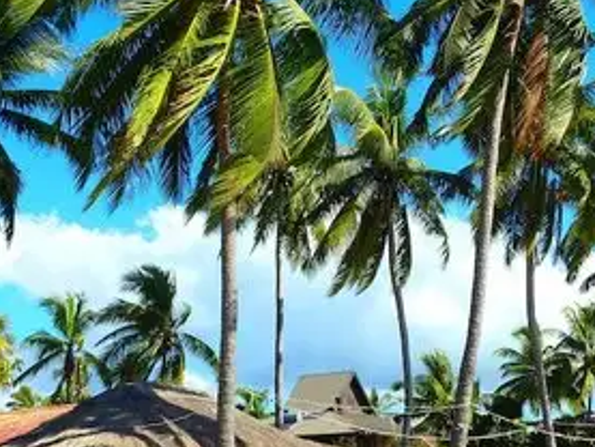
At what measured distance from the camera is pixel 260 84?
1981cm

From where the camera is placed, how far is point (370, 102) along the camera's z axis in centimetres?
3520

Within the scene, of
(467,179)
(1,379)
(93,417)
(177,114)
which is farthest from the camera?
(1,379)

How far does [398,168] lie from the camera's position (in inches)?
1335

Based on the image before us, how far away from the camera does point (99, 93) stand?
21764 mm

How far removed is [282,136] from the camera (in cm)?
1976

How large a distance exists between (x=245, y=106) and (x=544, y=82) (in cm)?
636

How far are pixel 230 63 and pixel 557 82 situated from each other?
6.55 metres

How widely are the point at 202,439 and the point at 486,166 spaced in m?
8.00

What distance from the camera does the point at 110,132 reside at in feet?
73.6

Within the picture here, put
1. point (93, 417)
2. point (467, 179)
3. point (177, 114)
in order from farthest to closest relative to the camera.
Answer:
point (467, 179), point (93, 417), point (177, 114)

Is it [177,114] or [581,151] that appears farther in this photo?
[581,151]

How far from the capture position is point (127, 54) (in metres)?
21.4

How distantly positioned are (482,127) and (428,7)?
3391 millimetres

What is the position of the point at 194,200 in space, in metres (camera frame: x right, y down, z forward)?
(-2.14, -0.48, 24.23)

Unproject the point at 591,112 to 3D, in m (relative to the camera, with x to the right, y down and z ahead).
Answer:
(8.31, -3.13, 32.72)

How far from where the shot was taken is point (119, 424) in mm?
23631

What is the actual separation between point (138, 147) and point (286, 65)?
10.2 ft

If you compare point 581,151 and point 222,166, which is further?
point 581,151

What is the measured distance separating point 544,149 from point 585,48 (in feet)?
7.05

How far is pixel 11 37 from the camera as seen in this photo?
23820mm

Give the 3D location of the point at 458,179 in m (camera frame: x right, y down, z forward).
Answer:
(4.64, -1.28, 33.53)

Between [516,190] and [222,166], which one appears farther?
[516,190]
